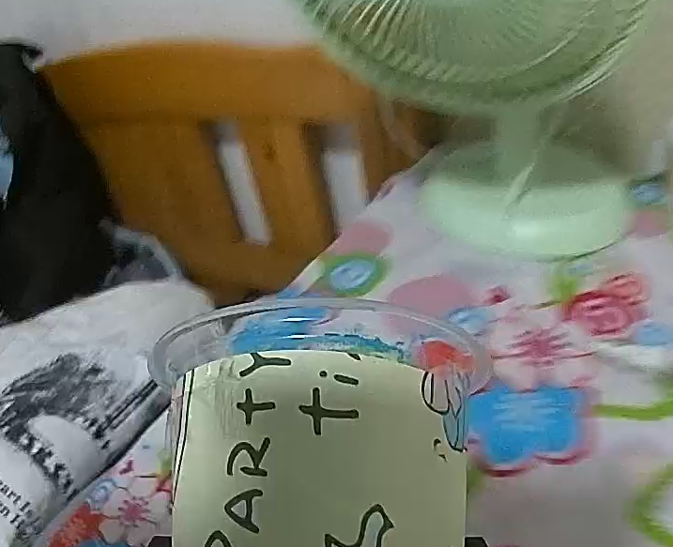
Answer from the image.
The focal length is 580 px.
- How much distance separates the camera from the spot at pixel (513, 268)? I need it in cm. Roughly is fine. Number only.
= 39
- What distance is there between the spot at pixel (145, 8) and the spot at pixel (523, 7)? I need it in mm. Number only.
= 553
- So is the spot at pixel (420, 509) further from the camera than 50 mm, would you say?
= Yes
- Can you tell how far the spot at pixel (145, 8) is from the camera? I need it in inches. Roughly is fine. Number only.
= 26
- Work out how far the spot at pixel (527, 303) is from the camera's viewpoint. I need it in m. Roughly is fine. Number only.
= 0.36
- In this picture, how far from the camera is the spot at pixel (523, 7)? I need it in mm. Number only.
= 274
